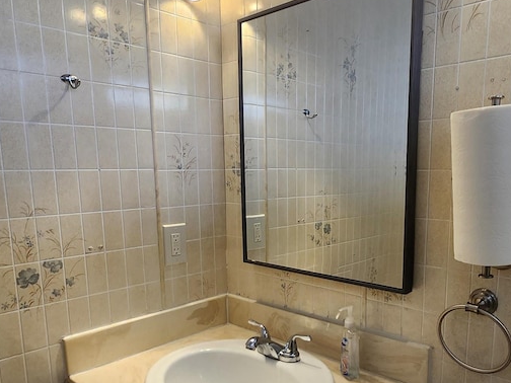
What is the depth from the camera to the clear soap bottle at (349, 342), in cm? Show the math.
Opposite edges: (346, 306), (351, 379)
Real size parallel to the image plane ≈ 19.4 cm
Size in the image = sqrt((351 - 346)^2 + (379 - 306)^2) = 73 px
Focal length ≈ 420 px
Distance = focal length * real size / size in the image = 420 * 19.4 / 73 = 111.6 cm
